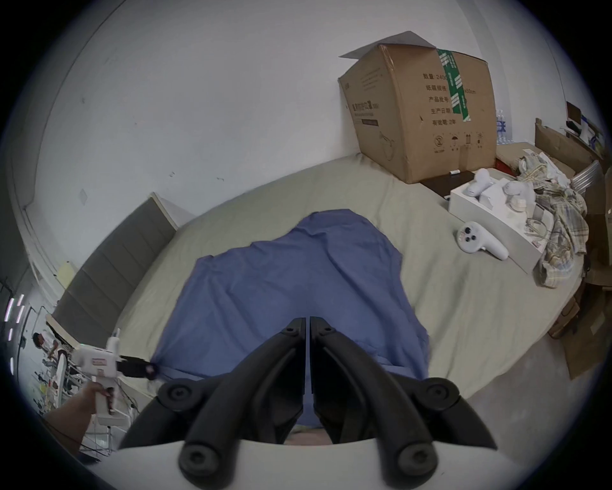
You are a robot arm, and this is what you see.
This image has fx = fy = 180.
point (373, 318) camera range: 27.6 cm
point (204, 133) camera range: 87.8 cm
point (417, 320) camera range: 24.1 cm
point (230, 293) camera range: 42.8 cm
